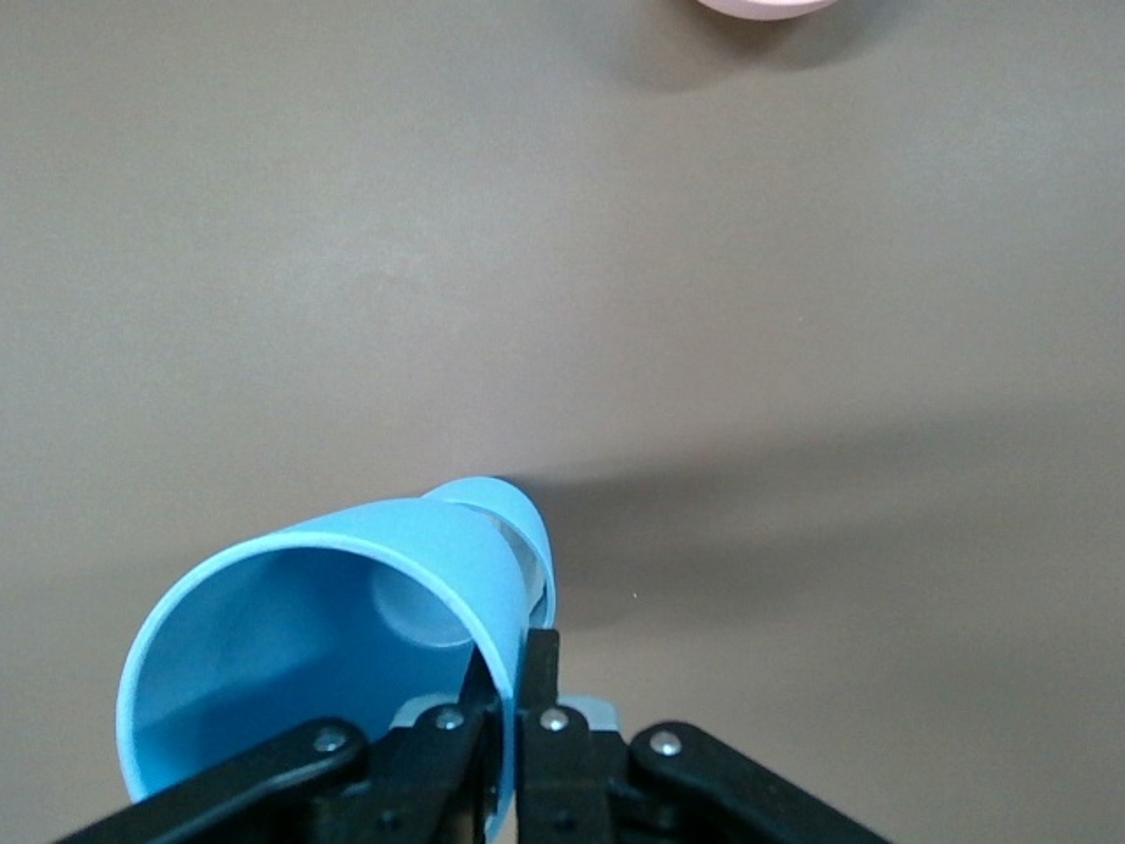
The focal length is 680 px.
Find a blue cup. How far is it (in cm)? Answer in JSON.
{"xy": [348, 614], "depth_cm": 20.1}
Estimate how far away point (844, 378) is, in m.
0.353
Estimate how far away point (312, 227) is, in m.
0.343
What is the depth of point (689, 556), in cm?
36.4
